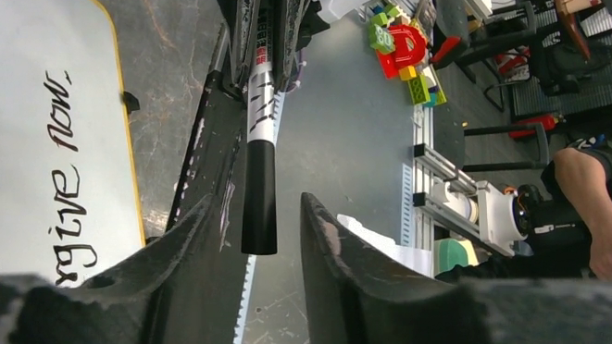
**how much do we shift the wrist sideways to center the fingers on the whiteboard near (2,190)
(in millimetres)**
155 mm to the left.

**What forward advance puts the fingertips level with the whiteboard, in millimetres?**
Around 54 mm.

